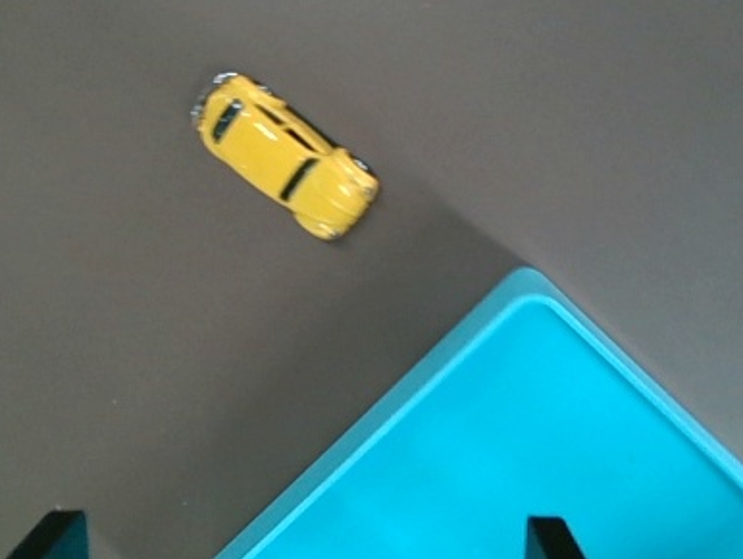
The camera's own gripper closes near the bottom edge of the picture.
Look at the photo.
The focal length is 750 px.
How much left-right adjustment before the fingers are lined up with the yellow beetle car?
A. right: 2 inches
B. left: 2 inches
B
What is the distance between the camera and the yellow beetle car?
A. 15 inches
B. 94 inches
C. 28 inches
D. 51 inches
A
